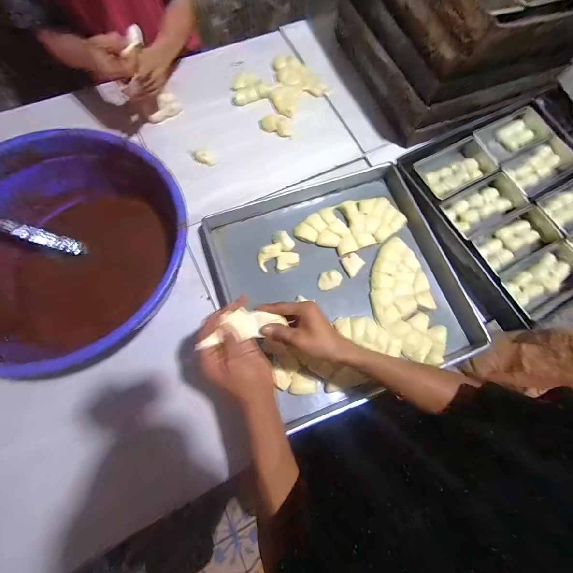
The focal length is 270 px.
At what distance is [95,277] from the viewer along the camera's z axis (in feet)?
1.98

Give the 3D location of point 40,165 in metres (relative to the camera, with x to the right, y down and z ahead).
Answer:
(-0.477, -0.234, 0.523)

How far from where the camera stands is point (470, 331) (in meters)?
0.56

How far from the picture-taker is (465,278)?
23.75 inches

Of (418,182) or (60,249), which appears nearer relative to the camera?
(60,249)

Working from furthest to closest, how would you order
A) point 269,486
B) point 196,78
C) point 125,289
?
point 196,78
point 125,289
point 269,486

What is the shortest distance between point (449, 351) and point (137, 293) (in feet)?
2.38

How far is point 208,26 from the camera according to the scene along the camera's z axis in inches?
40.63

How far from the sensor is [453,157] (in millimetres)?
721

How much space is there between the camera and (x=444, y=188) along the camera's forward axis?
652mm

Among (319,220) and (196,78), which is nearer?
(319,220)

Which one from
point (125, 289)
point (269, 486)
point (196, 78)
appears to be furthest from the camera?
point (196, 78)

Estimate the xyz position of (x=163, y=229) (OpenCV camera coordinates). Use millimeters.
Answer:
(-293, -136, 640)

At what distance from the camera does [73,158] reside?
53.6cm

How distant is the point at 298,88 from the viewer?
753 millimetres

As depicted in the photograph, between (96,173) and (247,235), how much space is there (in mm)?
335

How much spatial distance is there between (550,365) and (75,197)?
1607mm

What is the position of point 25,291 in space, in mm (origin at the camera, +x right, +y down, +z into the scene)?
(-483, 9, 500)

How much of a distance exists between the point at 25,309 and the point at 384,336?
0.68 meters

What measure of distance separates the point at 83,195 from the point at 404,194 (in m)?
0.71

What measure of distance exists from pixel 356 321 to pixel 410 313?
0.12m

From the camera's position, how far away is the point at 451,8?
1.595 feet
